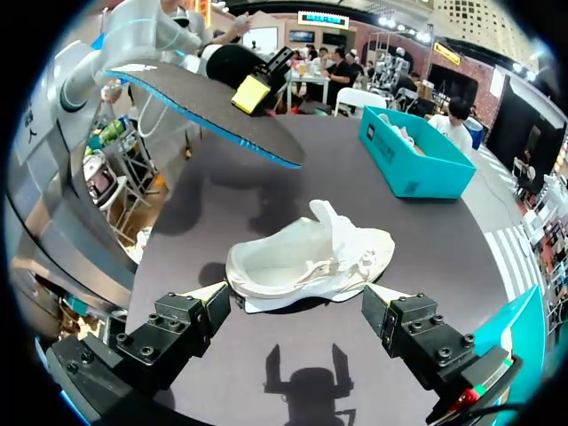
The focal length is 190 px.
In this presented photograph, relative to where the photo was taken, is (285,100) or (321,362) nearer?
(321,362)

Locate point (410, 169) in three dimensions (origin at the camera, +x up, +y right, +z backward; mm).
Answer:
(118, 278, -386)

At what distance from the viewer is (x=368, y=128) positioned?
57.8cm

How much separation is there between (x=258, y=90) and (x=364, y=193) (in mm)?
391

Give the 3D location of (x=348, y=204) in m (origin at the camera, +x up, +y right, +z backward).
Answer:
(0.033, 0.124, -0.435)

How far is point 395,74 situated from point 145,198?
16.607 feet

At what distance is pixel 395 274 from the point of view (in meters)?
0.320

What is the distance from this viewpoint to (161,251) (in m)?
0.336

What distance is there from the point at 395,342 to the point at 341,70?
3.058 metres

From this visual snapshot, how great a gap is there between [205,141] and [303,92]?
2.828 meters

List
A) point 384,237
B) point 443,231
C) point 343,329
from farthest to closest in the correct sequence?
point 443,231 → point 384,237 → point 343,329

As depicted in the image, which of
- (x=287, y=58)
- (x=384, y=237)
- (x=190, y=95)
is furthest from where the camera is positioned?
(x=384, y=237)

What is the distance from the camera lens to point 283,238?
0.269m

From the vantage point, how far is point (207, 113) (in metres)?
0.097

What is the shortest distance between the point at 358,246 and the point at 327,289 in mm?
79

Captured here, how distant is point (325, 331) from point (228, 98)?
331 millimetres

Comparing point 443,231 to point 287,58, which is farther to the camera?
point 443,231

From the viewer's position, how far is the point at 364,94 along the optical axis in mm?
1251

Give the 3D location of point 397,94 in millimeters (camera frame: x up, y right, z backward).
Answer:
(2504, 2031, -2762)

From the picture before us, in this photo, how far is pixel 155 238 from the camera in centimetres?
35.7

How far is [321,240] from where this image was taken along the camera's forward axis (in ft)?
0.881

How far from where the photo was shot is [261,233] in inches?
14.89

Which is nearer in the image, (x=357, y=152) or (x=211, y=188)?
(x=211, y=188)
